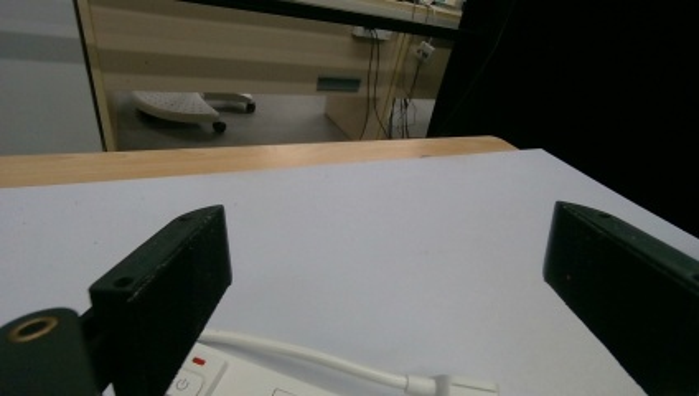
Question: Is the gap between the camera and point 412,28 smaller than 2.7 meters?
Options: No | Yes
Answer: Yes

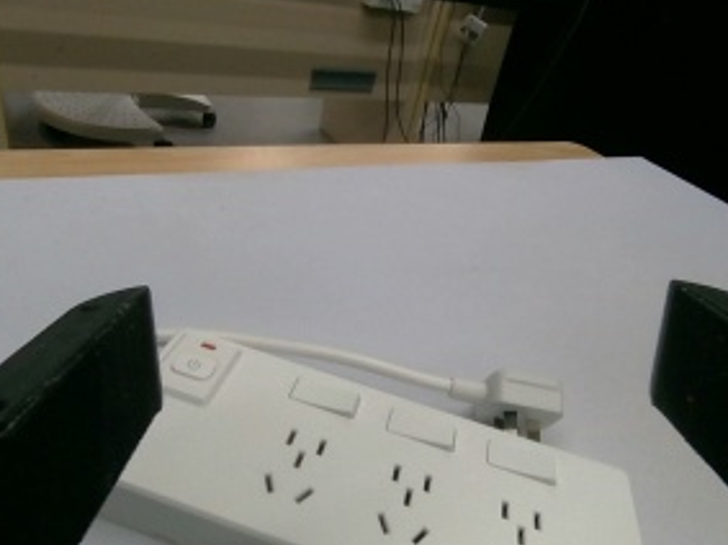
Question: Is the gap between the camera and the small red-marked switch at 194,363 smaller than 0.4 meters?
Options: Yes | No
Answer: Yes

